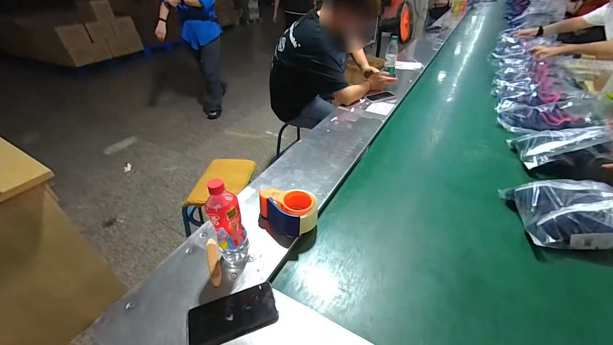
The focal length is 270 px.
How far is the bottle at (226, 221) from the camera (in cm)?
57.3
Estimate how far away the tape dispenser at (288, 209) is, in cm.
69.7
